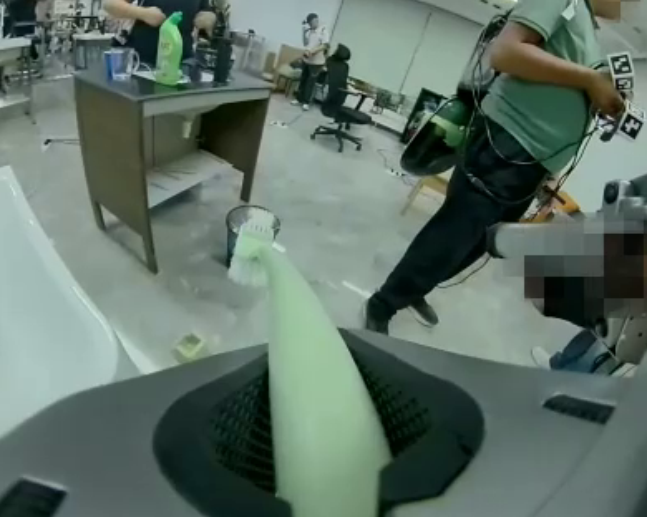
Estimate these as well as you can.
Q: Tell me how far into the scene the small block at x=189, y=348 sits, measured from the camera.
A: About 75.8 centimetres.
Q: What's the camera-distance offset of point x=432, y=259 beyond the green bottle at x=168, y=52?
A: About 34.3 centimetres.
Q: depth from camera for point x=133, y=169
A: About 64.5 centimetres.
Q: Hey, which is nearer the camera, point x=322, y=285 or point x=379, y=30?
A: Point x=322, y=285.
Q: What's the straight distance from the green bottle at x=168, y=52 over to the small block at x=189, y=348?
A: About 94.2 centimetres.
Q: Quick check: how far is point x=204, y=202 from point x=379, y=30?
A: About 462.3 centimetres.
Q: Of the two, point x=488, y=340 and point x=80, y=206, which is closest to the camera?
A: Point x=80, y=206.
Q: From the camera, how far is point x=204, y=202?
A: About 138.1 centimetres.
